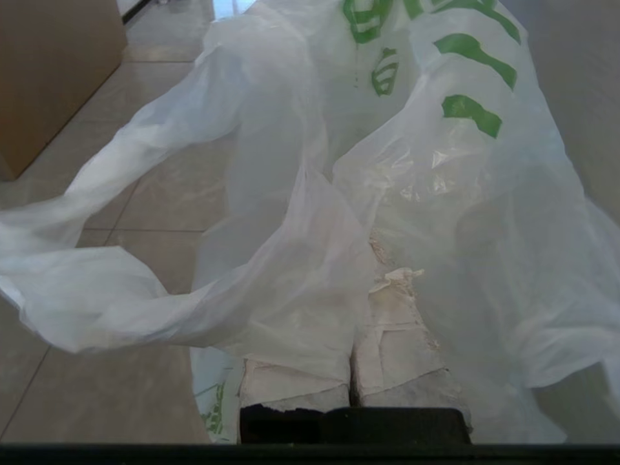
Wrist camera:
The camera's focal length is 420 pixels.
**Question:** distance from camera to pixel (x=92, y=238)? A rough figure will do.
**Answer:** about 110 centimetres

